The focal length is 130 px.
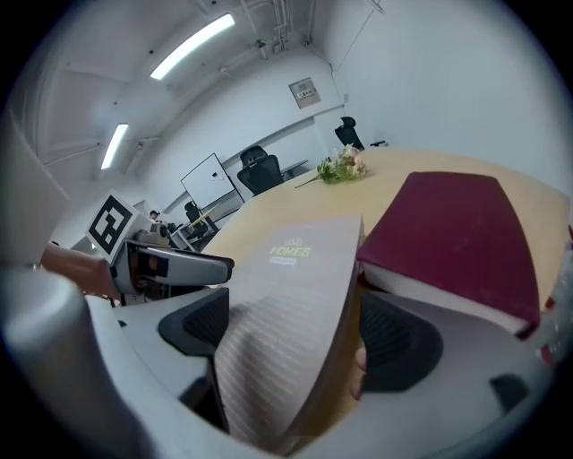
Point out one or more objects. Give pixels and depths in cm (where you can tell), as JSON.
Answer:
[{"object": "maroon book", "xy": [457, 233]}, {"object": "grey book", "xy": [287, 314], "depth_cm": 9.8}]

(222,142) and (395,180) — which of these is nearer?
(395,180)

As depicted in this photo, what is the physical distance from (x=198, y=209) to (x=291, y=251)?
3.629 metres

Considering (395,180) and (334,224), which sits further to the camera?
(395,180)

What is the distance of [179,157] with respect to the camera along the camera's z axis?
8.192 ft

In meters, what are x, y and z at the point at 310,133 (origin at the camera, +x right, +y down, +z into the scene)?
(0.384, -1.836, 2.338)

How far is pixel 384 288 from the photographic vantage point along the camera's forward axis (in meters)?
0.105

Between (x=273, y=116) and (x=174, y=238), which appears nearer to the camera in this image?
(x=273, y=116)

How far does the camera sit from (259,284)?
0.147m

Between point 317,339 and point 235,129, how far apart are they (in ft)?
10.393

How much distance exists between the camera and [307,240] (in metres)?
0.176

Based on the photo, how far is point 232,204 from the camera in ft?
10.069

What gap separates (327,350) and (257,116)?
10.105ft

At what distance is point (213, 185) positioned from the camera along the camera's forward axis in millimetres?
2672

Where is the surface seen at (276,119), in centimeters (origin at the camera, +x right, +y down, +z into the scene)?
(-27.6, -202.6, 216.6)

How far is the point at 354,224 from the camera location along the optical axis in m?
0.161

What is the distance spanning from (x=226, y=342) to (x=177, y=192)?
424.8 centimetres

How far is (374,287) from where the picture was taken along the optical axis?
0.119m
